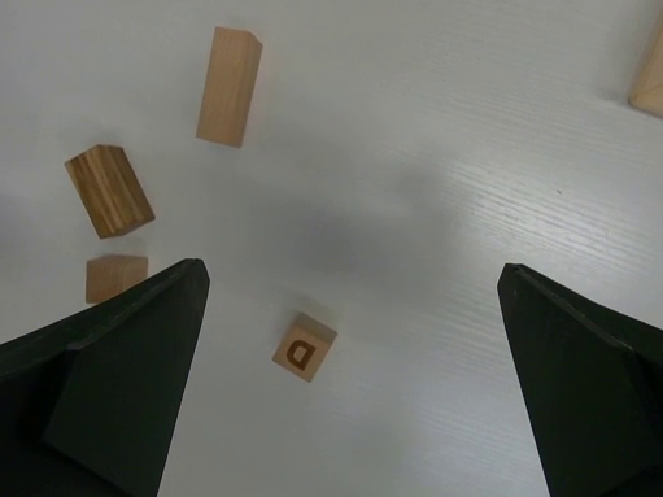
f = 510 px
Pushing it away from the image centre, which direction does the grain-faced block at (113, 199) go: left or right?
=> left
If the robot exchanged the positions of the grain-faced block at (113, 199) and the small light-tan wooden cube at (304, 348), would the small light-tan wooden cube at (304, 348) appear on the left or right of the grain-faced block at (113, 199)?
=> left
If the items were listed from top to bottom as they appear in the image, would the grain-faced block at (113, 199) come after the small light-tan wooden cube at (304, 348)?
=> no
